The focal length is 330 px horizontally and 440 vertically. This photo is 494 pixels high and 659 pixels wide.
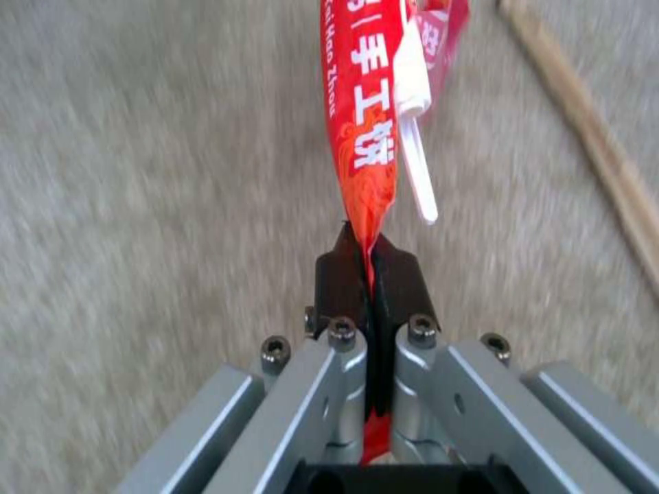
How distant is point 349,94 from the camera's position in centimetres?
13.1

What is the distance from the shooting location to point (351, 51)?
0.436 feet

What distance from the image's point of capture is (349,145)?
130 millimetres

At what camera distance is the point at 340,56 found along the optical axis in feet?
0.442

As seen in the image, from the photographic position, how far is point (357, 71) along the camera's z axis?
13.1 cm

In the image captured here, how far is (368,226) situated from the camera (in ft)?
0.422

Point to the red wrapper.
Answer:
[361, 130]
